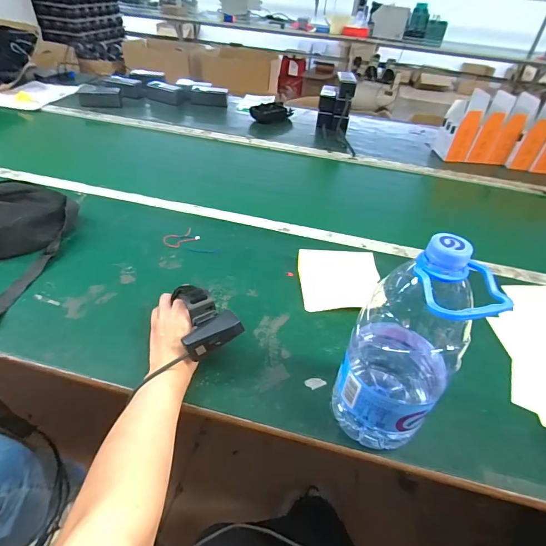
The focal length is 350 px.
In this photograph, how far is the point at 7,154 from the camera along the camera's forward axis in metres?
1.381

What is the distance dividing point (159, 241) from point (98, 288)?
0.143 m

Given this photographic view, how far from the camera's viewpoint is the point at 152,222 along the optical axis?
0.709 metres

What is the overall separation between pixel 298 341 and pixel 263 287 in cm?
12.0

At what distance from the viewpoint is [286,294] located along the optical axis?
580mm

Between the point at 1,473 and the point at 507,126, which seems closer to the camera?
the point at 1,473

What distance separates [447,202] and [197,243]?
1001mm

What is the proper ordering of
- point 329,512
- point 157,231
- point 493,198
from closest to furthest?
point 157,231 → point 329,512 → point 493,198

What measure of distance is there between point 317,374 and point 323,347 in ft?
0.157

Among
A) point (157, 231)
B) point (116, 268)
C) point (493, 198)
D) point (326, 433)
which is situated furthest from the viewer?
point (493, 198)

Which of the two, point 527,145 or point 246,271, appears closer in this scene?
point 246,271

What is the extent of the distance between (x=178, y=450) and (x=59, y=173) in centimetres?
118.3

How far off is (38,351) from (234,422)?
0.922 ft

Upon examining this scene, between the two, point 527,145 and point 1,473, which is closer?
point 1,473

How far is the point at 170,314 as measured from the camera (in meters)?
0.449

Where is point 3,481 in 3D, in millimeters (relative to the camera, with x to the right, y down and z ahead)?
(-436, 337, 570)

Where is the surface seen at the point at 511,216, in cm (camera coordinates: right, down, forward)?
(78.1, -18.6, 115.4)

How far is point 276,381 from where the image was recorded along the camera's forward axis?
0.455 meters

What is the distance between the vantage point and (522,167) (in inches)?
41.66

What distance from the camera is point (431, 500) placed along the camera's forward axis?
3.644ft

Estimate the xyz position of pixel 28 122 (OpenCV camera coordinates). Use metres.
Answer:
(-0.923, -0.567, 1.331)

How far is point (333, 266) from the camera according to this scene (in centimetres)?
62.1

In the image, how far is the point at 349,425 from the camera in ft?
1.346
